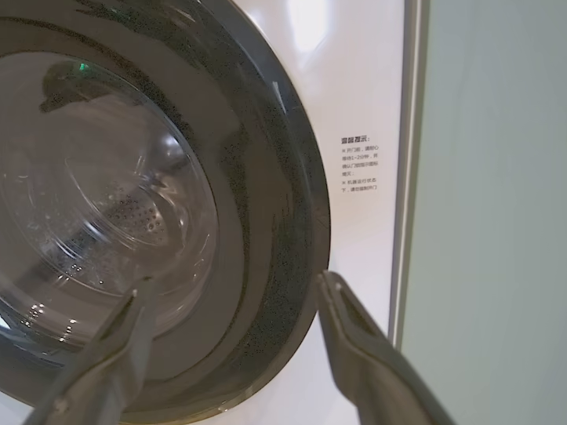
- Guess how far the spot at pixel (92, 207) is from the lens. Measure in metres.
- approximately 0.347 m
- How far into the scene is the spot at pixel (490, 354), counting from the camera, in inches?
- approximately 15.1 in
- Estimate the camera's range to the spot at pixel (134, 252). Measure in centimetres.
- approximately 36.2 cm
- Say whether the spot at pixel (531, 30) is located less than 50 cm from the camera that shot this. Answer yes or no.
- yes
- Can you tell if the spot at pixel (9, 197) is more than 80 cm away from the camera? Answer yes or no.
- no
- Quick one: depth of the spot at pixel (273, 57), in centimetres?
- approximately 25.8 cm
